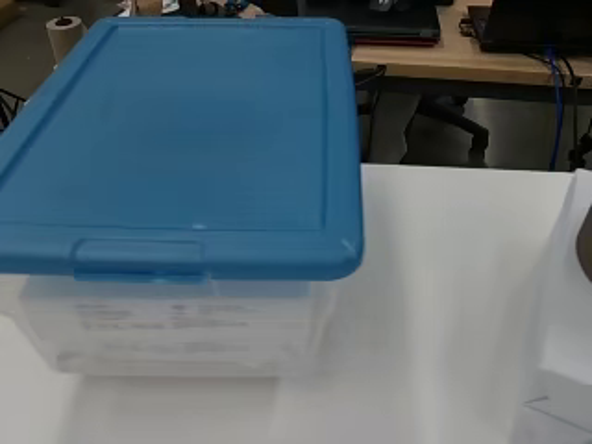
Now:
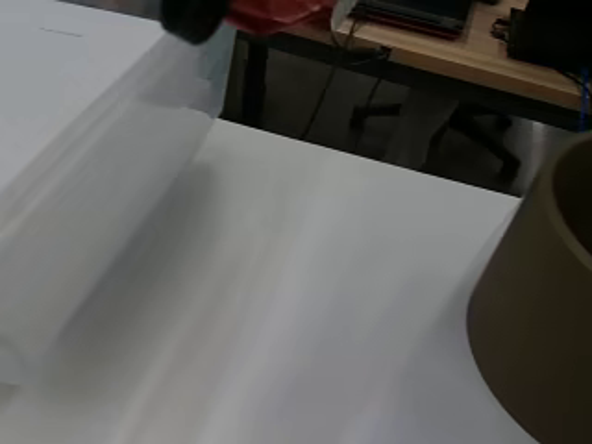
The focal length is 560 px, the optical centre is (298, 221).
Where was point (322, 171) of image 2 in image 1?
[404, 182]
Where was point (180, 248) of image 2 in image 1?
hidden
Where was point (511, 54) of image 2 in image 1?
[483, 48]
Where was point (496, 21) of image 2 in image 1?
[461, 21]
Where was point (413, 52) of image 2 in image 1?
[405, 65]
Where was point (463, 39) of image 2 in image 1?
[440, 44]
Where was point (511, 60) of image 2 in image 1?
[485, 53]
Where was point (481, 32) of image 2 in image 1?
[452, 34]
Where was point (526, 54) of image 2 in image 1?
[497, 47]
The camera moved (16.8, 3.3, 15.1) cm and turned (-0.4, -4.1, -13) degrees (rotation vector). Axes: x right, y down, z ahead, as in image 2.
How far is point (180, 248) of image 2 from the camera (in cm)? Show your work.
Match in image 1: hidden, so can't triangulate
Estimated depth ~ 45.6 cm
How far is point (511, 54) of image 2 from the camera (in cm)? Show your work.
Match in image 1: (483, 48)
Lens distortion: small
With the camera's turn undone = (483, 48) rotated by (0.4, 4.1, 13) degrees = (565, 91)
Disparity in x = 565 - 511 = 54 px
Pixels from centre = 565 - 298 = 267 px
Depth = (focal length * move right - pixels from centre * move ahead) / disparity = (560 * 16.8 - 267 * 15.1) / 54 = (9408 - 4031.7) / 54 = 5376.3 / 54 = 99.6 cm
